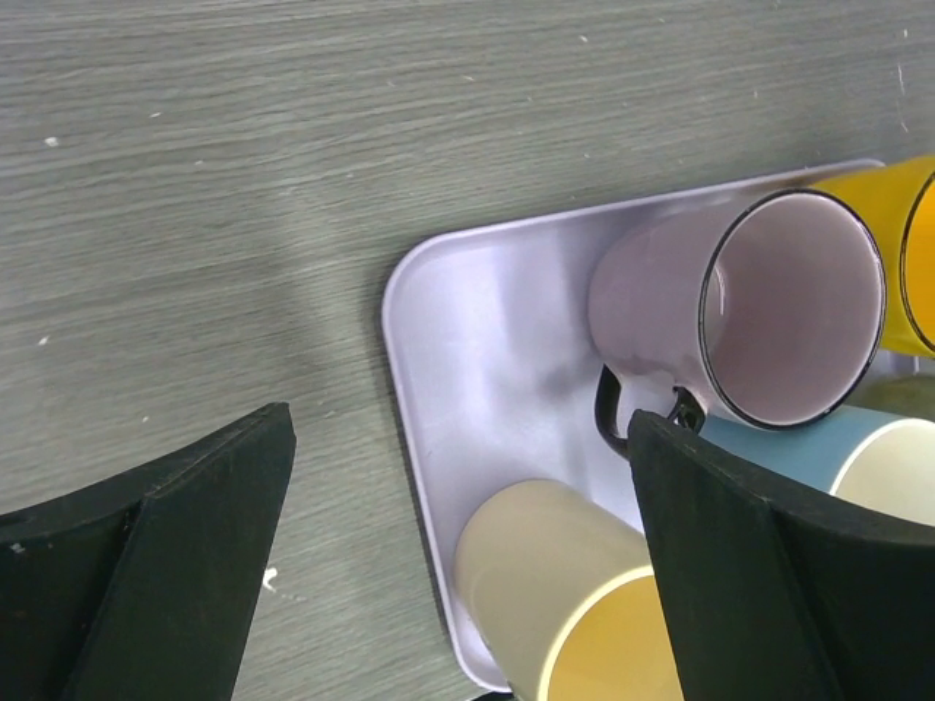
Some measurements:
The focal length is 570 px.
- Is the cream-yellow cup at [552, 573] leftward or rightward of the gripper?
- Right
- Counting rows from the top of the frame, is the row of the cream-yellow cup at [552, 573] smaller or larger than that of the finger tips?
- Larger
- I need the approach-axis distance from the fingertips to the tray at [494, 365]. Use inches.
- About 3.2 inches
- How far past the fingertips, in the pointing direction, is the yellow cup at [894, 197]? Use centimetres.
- About 11.5 centimetres
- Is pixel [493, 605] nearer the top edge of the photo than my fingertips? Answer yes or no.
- No
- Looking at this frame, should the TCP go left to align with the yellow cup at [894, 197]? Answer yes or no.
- No
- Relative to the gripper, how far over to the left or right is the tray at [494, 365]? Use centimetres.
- 1.4 centimetres to the right
